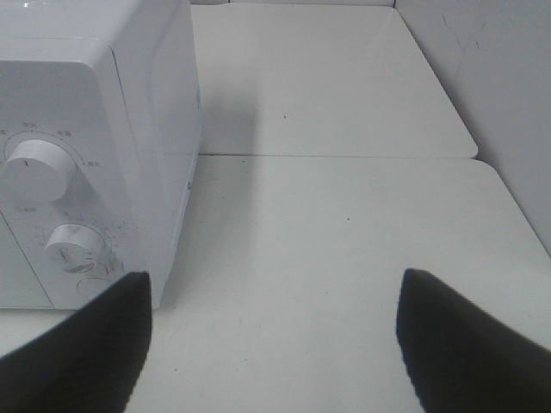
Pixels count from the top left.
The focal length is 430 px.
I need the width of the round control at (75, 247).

3.9 centimetres

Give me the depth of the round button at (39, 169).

26.5 centimetres

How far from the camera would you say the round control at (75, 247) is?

31.1 centimetres

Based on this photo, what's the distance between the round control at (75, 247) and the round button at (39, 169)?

7.1 centimetres

